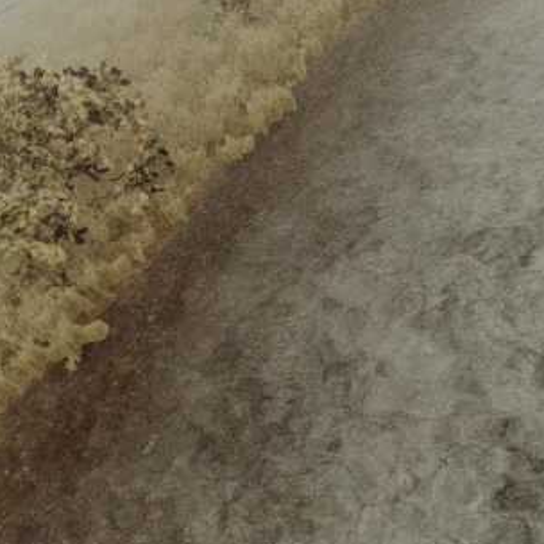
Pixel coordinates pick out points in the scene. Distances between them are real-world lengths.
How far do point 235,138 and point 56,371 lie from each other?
3.83 m

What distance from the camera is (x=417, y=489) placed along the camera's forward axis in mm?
3888

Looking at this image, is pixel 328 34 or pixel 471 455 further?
pixel 328 34

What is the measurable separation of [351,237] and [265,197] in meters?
1.34

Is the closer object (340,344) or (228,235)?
(340,344)

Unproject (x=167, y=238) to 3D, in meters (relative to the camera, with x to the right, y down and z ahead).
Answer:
(-1.24, -0.38, 6.72)

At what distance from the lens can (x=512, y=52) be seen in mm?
7004

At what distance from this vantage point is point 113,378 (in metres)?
5.47

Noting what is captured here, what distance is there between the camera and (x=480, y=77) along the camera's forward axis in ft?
22.6

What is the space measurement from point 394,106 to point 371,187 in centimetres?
145

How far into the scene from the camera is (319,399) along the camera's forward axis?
460cm

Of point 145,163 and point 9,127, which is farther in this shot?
point 145,163

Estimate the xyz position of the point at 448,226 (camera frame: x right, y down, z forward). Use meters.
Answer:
(1.63, -0.41, 5.45)

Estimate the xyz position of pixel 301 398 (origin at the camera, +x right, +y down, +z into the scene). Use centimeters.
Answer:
(23, 104, 466)

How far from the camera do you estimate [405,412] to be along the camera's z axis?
4296mm

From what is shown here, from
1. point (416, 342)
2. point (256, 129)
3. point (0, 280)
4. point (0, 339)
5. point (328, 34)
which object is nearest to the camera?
point (416, 342)

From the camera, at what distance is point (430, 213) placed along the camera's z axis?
564 centimetres

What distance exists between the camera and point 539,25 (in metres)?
7.20

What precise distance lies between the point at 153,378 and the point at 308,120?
3954mm

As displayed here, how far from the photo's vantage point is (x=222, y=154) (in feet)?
24.1

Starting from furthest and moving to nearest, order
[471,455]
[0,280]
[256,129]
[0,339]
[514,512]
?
1. [256,129]
2. [0,280]
3. [0,339]
4. [471,455]
5. [514,512]

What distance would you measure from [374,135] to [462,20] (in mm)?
2439

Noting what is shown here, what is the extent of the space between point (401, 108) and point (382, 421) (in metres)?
4.12
